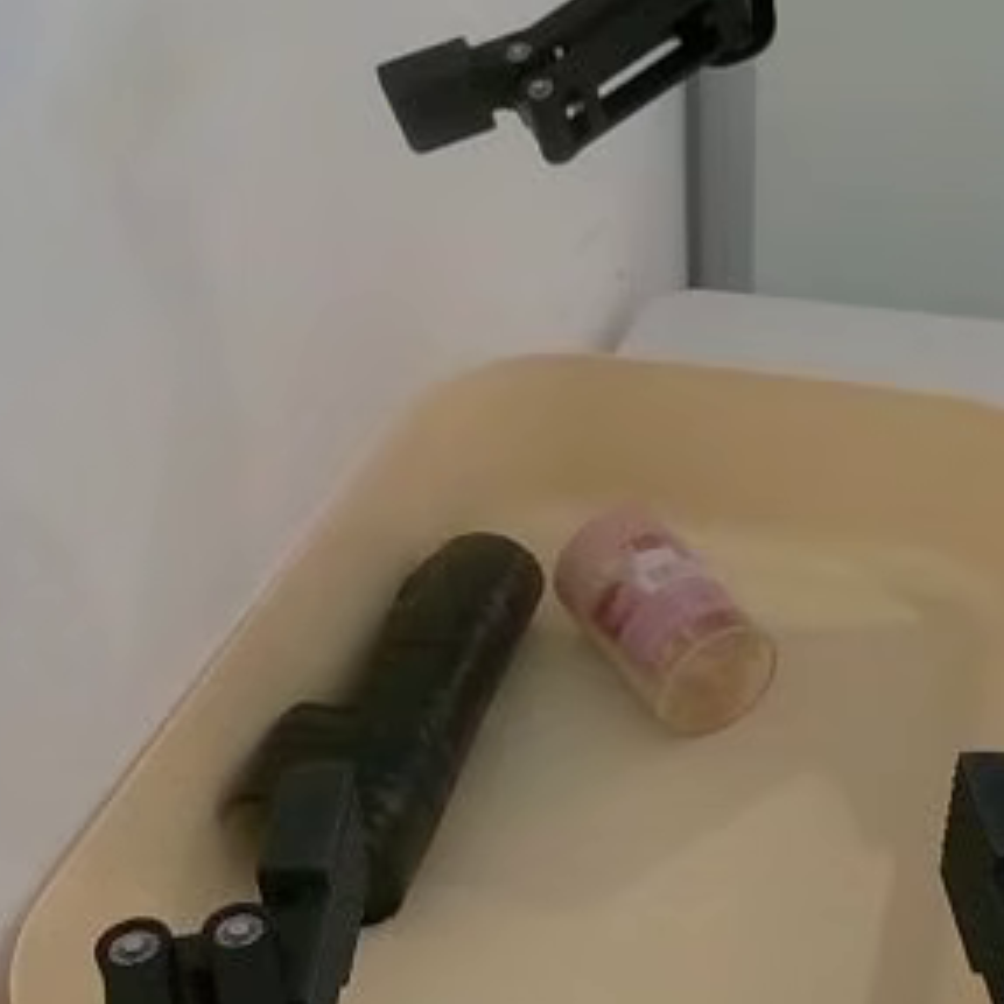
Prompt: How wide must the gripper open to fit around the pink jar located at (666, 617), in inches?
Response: 1.9 inches

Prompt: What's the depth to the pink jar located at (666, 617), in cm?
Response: 47.6 centimetres

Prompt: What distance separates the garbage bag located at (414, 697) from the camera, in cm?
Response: 43.9 centimetres

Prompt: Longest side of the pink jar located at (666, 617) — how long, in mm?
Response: 90 millimetres

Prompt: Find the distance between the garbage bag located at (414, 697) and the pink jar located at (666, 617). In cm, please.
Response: 9.3 centimetres

